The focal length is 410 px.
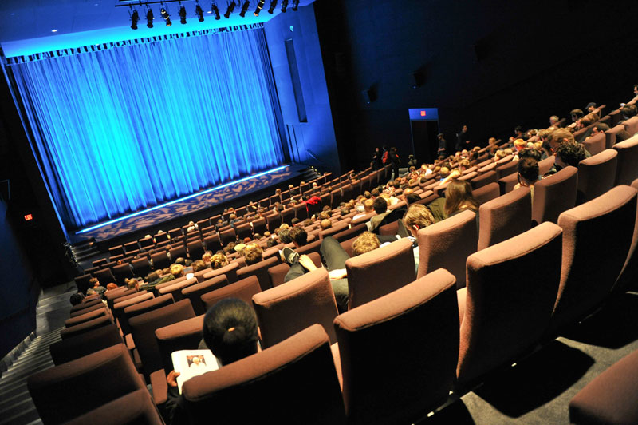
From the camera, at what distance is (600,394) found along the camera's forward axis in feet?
2.94

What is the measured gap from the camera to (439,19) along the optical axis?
414 inches

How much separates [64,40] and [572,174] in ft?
48.2

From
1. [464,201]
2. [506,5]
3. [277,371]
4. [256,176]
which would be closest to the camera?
[277,371]

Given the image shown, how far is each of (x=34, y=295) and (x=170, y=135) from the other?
27.4ft

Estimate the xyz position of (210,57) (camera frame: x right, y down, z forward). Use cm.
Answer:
(-458, -652, 1703)

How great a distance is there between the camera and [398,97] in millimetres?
12656

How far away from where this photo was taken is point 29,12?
9336 millimetres

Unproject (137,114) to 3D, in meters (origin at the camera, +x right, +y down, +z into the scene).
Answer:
(-7.25, -3.90, 16.19)

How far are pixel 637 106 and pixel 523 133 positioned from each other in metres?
2.92

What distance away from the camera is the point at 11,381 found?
4828 mm

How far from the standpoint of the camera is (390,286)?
2.10 meters

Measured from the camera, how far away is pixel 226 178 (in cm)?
1803

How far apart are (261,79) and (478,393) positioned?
704 inches

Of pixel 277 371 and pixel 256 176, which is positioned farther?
pixel 256 176

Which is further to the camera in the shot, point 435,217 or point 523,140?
point 523,140

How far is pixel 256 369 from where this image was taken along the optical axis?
109 centimetres

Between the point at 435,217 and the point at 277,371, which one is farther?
the point at 435,217

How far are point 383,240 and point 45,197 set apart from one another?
12.5m

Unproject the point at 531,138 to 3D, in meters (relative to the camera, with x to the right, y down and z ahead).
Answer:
(3.61, -1.25, 6.88)

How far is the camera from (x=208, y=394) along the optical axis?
104 centimetres

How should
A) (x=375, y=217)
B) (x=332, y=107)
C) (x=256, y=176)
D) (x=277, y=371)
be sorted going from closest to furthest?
(x=277, y=371) → (x=375, y=217) → (x=332, y=107) → (x=256, y=176)

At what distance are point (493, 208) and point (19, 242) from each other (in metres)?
13.3
